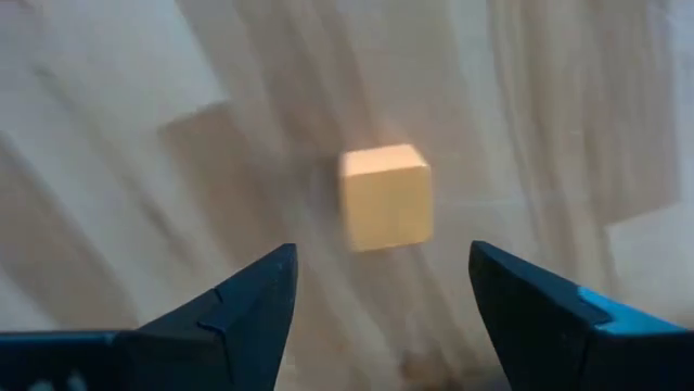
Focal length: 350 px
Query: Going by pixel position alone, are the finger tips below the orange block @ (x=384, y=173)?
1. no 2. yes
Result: 2
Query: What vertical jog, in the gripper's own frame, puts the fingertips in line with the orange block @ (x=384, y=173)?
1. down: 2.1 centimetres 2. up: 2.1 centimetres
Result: 2
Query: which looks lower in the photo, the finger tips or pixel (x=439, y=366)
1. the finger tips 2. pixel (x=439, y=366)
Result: 2
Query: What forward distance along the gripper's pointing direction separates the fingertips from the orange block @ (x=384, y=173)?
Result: 2.0 centimetres
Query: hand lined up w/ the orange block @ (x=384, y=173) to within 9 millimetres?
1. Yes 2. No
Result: 2
